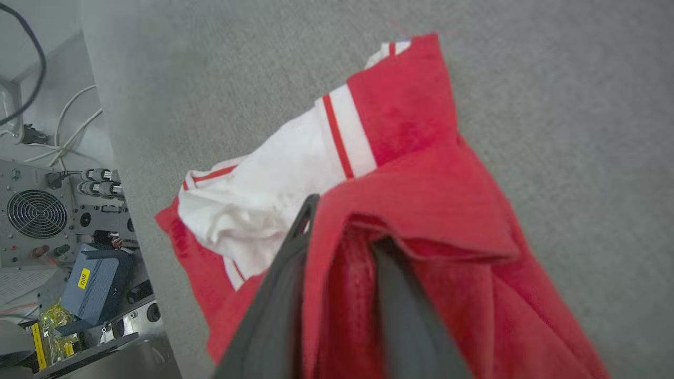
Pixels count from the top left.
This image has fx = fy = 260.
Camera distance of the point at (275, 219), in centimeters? Close to 12.8 cm.
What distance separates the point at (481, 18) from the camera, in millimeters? 141 mm from the camera.
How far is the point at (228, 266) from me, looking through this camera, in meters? Roughly 0.136 m from the viewpoint.
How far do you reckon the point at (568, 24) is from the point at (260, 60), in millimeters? 180 mm or so.
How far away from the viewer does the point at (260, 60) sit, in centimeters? 16.8 cm from the camera.
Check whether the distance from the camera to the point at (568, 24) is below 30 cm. Yes
